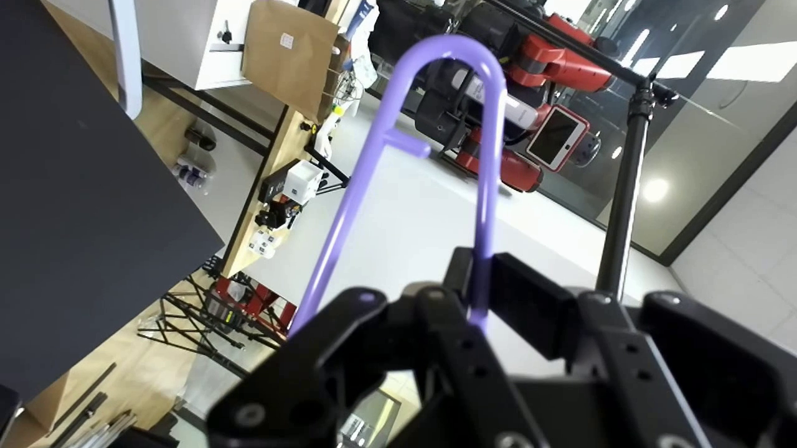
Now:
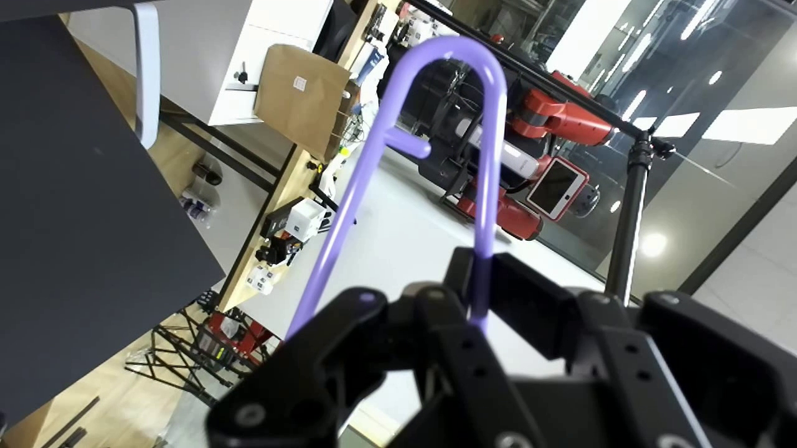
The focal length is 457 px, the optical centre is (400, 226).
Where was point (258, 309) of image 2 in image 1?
[262, 272]
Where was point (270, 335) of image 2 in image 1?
[276, 296]
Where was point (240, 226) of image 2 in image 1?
[237, 191]
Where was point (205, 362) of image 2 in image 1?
[215, 325]
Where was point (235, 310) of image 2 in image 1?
[240, 274]
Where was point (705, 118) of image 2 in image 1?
[709, 57]
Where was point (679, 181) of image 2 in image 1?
[681, 126]
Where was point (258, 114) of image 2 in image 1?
[245, 76]
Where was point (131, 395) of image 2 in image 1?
[146, 359]
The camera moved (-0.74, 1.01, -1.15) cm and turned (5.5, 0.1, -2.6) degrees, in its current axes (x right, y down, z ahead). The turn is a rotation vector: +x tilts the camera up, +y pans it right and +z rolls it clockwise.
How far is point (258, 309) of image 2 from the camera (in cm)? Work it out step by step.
Same point in image 1: (262, 272)
Lens distortion: small
Without the rotation = (262, 272) rotated by (-5.5, -0.1, 2.6) degrees = (256, 310)
Disparity in x = 256 - 258 = -2 px, too small to triangulate
Estimated depth ≈ 246.7 cm
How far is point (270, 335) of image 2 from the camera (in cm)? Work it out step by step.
Same point in image 1: (276, 296)
Lens distortion: small
Without the rotation = (276, 296) rotated by (-5.5, -0.1, 2.6) degrees = (269, 336)
Disparity in x = 269 - 270 = -1 px, too small to triangulate
Estimated depth ≈ 299.3 cm
